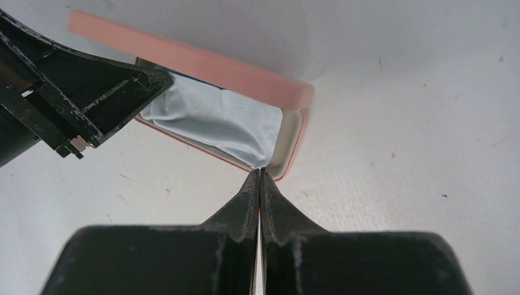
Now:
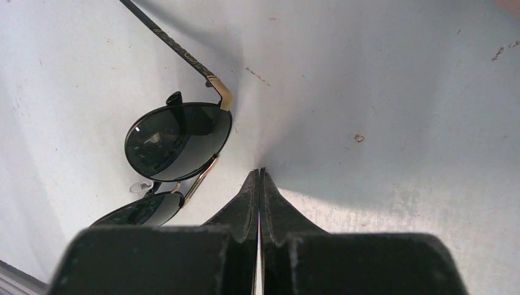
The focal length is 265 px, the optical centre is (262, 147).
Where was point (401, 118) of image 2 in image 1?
[176, 176]
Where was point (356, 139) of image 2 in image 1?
[167, 190]
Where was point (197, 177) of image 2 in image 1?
hidden
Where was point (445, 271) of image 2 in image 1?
on the gripper
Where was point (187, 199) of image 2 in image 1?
hidden
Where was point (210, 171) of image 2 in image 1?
hidden
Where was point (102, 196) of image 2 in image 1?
hidden
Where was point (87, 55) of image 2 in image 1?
[54, 190]
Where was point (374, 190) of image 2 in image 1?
[184, 210]
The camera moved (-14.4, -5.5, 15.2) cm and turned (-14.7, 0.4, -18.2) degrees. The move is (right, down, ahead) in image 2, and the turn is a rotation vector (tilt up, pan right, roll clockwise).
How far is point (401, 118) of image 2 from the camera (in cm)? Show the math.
Same point in image 1: (176, 176)
Lens distortion: small
With the camera's turn undone = (176, 176) rotated by (14.7, -0.4, 18.2) degrees = (178, 79)
Parallax in x = 178 - 401 = -223 px
Pixels from centre = 178 - 262 = -84 px
Depth = (focal length * move right - pixels from centre * move ahead) / parallax = (265 * (-14.4) - (-84) * 15.2) / (-223) = (-3816 - (-1276.8)) / (-223) = -2539.2 / (-223) = 11.4 cm
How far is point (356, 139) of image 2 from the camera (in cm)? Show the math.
Same point in image 1: (167, 190)
Lens distortion: small
With the camera's turn undone = (167, 190) rotated by (14.7, -0.4, 18.2) degrees = (166, 90)
Parallax in x = 166 - 356 = -190 px
Pixels from centre = 166 - 262 = -96 px
Depth = (focal length * move right - pixels from centre * move ahead) / parallax = (265 * (-14.4) - (-96) * 15.2) / (-190) = (-3816 - (-1459.2)) / (-190) = -2356.8 / (-190) = 12.4 cm
